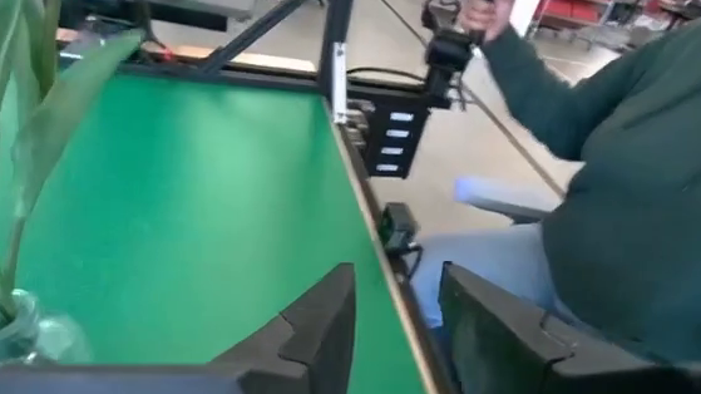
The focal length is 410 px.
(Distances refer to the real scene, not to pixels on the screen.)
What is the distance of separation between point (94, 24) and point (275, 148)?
14.76 inches

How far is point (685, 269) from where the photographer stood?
0.541 metres

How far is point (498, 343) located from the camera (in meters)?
0.071

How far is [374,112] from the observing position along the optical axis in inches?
33.83

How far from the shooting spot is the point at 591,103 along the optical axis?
2.425 ft

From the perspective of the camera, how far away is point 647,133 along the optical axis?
59.6cm

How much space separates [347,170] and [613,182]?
0.427 m

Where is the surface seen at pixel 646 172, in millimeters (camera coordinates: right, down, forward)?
(441, -37, 586)

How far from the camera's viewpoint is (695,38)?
0.582m

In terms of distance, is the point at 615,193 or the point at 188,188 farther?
the point at 615,193

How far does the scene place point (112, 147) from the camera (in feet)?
1.810

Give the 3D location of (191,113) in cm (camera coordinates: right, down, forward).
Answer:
(-25.6, -13.4, 66.7)

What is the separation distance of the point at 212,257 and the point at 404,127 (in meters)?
0.575

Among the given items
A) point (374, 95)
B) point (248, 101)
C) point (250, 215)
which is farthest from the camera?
point (374, 95)

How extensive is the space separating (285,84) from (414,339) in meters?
0.568

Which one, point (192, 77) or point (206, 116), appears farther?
point (192, 77)

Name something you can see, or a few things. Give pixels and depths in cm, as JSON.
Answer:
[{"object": "person", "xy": [662, 206], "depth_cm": 56.6}]

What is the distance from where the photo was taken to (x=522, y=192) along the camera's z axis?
107.6 cm
